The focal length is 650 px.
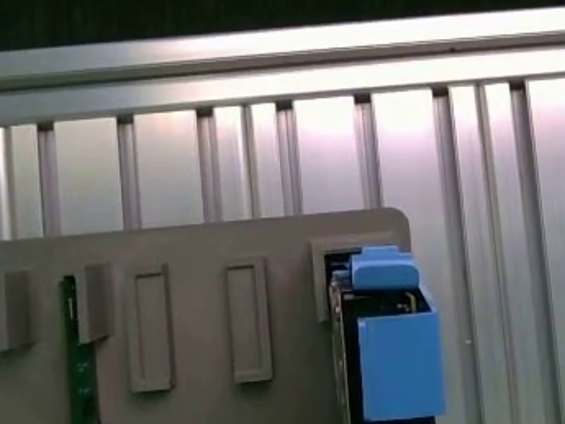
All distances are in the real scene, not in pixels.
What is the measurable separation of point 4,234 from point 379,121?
0.192 metres

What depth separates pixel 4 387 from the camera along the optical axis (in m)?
0.323

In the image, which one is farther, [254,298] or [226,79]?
[226,79]

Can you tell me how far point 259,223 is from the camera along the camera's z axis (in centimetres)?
31.7

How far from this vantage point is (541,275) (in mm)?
314

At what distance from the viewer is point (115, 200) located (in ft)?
1.082

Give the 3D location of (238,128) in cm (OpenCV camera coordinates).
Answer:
(-2.1, -4.2, 32.8)

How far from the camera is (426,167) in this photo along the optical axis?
320mm

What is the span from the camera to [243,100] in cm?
32.8

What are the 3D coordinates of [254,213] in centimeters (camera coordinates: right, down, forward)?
(-1.3, 0.1, 32.5)

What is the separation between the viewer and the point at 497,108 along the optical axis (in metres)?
0.319

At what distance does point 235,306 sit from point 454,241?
112 mm

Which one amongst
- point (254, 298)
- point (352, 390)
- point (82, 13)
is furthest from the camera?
point (82, 13)

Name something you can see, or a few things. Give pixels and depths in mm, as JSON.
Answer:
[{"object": "disk", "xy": [392, 357], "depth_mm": 160}, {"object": "green memory stick", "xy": [82, 406], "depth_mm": 302}, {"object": "holder plate", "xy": [180, 274], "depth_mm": 317}]

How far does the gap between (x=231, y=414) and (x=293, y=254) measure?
0.267 ft

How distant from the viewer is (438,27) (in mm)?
320

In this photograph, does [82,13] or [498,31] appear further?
[82,13]

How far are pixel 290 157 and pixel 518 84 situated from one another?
0.123 meters
